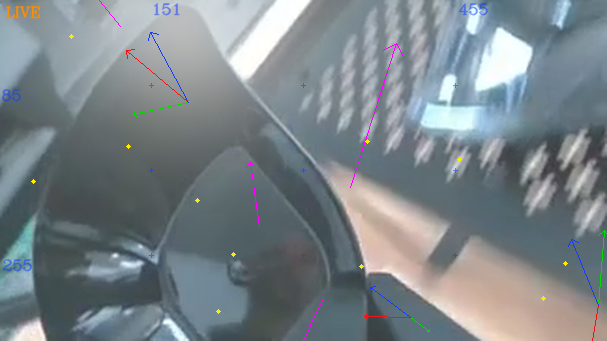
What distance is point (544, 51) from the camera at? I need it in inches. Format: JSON {"answer_in": 7}
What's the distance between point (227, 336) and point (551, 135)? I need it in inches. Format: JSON {"answer_in": 4}
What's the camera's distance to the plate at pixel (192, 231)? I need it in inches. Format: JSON {"answer_in": 5}
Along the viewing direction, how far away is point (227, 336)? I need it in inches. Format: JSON {"answer_in": 5}
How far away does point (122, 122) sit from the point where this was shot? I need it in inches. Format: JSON {"answer_in": 5}
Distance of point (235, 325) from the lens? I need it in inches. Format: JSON {"answer_in": 5}
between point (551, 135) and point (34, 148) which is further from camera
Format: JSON {"answer": "point (34, 148)"}
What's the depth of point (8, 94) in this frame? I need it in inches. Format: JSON {"answer_in": 34}
